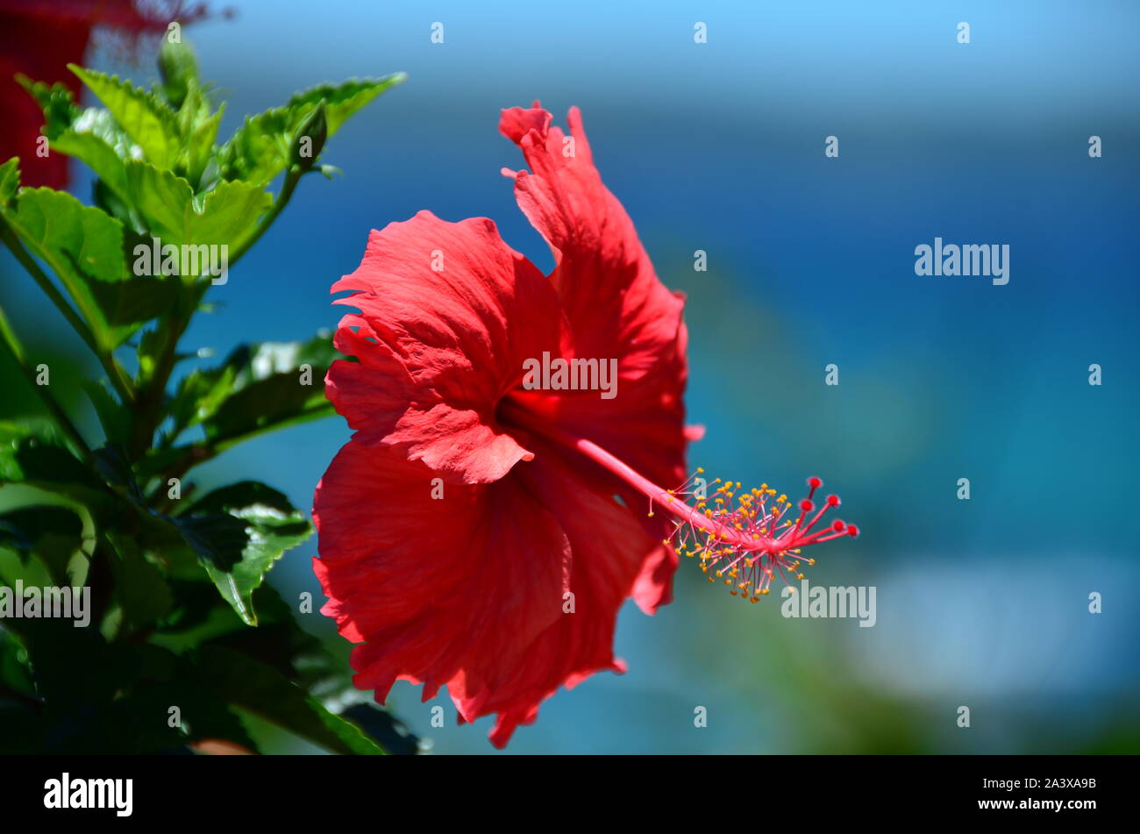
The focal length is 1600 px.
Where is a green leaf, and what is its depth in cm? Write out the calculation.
Location: (278, 701)
Edge pixels: (198, 655), (383, 753)
Apparent size = √((383 - 198)² + (753 - 655)²) = 209 px
True size ≈ 4.3 cm
Depth = focal length × true size / apparent size = 1600 × 4.3 / 209 = 32.9 cm
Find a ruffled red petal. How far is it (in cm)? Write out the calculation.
Location: (474, 578)
Edge pixels: (320, 547), (618, 609)
Apparent size = √((618 - 320)² + (609 - 547)²) = 304 px
True size ≈ 6.3 cm
Depth = focal length × true size / apparent size = 1600 × 6.3 / 304 = 33.2 cm
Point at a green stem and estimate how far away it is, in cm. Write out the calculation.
Location: (183, 322)
Edge pixels: (131, 449), (293, 167)
Apparent size = √((293 - 131)² + (449 - 167)²) = 325 px
True size ≈ 6.9 cm
Depth = focal length × true size / apparent size = 1600 × 6.9 / 325 = 34.0 cm
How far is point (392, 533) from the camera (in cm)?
32.1
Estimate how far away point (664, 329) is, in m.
0.380
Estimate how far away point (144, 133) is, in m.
0.337
